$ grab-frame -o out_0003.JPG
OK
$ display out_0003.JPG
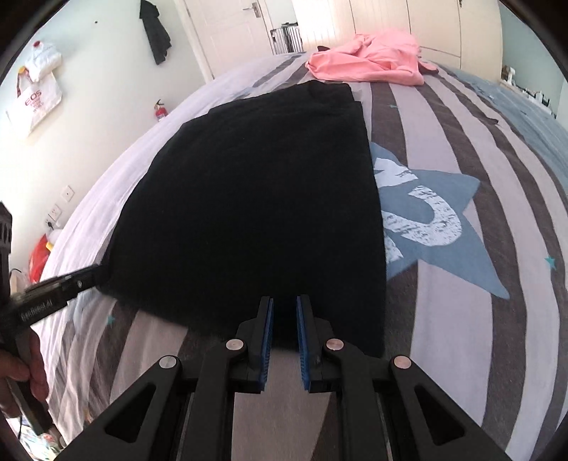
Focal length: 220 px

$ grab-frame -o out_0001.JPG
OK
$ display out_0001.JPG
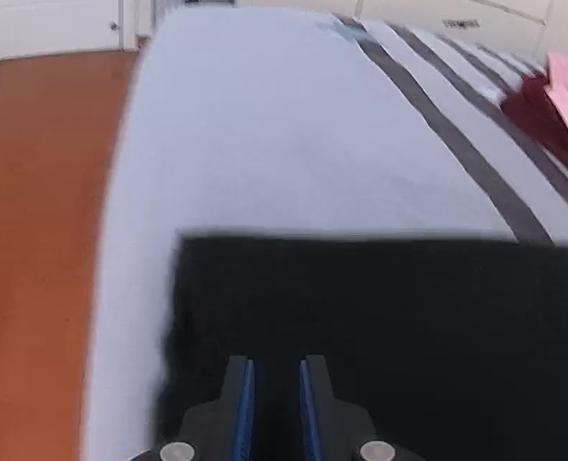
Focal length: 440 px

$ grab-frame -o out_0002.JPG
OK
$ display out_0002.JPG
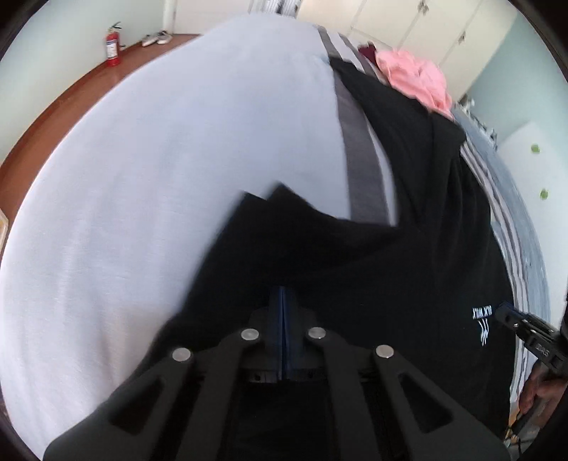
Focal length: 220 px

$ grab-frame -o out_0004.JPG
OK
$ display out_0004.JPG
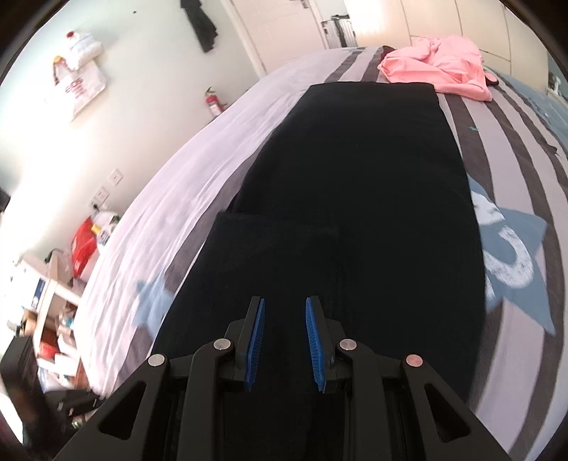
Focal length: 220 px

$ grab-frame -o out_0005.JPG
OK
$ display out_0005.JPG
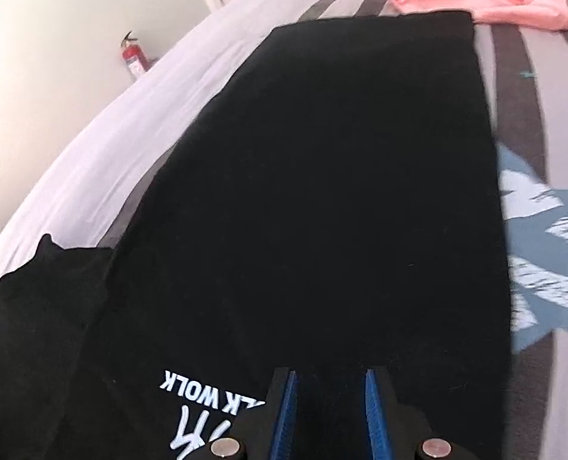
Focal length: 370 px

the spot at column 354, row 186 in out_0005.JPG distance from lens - 23.8 cm
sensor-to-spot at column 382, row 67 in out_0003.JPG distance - 33.6 cm
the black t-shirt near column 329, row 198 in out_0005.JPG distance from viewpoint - 23.8 cm
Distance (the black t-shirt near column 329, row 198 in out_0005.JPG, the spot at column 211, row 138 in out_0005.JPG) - 14.5 cm
